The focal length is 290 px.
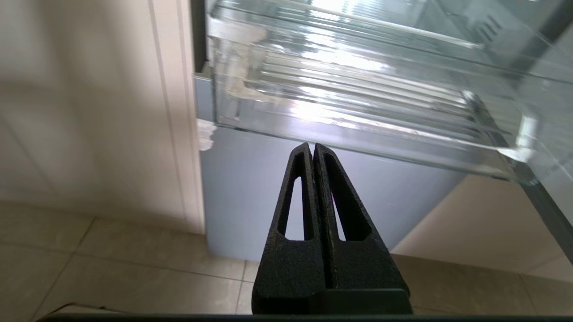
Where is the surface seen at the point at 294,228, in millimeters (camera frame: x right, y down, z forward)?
(20, 195, 822)

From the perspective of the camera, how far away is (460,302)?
1.127 meters

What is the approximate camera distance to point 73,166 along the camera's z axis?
0.899 metres

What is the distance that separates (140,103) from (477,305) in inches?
53.67

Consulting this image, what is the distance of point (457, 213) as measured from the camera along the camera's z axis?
0.905m

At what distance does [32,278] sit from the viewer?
0.964m

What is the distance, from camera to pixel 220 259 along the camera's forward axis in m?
1.103

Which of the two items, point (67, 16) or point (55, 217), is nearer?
point (67, 16)

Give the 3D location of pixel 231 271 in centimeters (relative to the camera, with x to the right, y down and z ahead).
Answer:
(-20.8, 41.6, 108.0)

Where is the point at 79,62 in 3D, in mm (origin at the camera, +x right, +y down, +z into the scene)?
(-445, -206, 628)

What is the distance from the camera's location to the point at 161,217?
1077 mm

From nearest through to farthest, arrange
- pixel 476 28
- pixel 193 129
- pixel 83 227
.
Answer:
1. pixel 476 28
2. pixel 193 129
3. pixel 83 227

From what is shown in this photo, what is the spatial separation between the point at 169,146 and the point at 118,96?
17.1 cm

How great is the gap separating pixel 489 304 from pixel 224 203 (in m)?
1.110

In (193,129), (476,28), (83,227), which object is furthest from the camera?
(83,227)

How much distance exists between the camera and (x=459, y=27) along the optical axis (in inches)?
21.10

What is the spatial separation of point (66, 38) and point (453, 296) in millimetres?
1453

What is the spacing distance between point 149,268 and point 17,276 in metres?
0.398

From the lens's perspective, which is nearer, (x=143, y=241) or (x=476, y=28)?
(x=476, y=28)

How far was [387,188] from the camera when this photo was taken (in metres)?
0.705

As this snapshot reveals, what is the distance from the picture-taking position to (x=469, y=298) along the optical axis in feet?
3.740

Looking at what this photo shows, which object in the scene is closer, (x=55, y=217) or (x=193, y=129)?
(x=193, y=129)

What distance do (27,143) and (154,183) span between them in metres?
0.358
